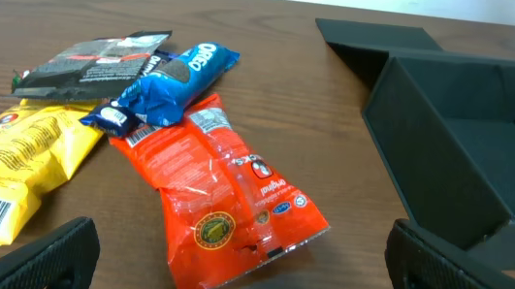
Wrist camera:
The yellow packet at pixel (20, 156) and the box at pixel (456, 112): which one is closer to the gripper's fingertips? The yellow packet
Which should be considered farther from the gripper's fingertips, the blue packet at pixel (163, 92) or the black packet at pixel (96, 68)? The black packet
